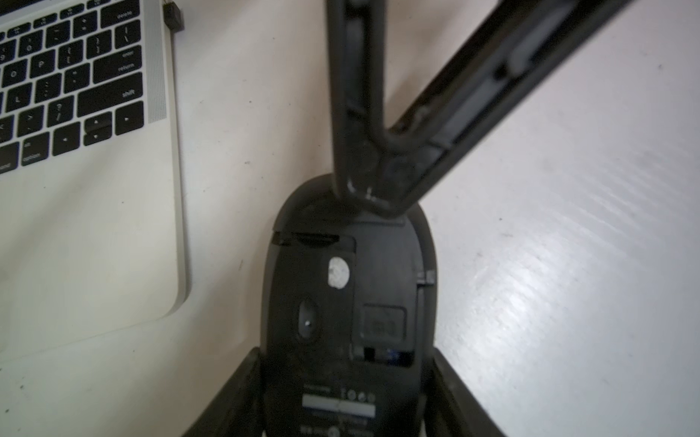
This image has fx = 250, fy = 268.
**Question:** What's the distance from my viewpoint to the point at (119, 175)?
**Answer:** 0.129 m.

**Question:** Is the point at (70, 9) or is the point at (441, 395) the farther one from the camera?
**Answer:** The point at (70, 9).

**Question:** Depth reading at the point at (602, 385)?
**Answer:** 0.092 m.

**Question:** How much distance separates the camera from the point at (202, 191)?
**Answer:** 0.125 m.

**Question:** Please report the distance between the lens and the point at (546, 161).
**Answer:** 0.110 m.

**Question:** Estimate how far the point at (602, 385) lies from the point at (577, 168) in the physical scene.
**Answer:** 0.078 m.

